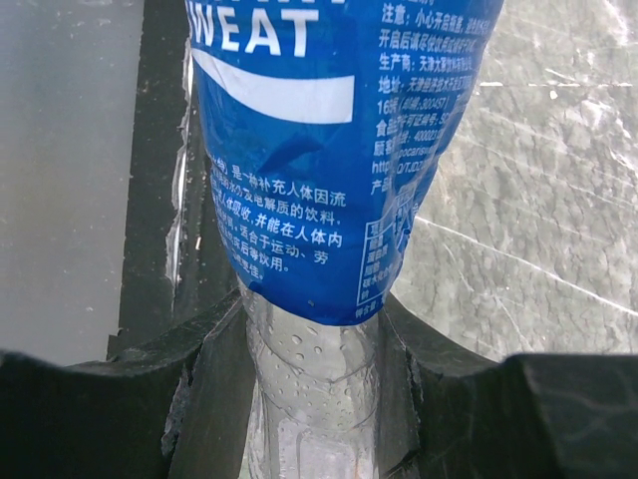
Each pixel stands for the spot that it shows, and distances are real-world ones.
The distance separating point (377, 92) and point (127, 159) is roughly 0.370 metres.
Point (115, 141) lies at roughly 0.368 metres from the camera.
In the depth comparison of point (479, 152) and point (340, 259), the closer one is point (340, 259).
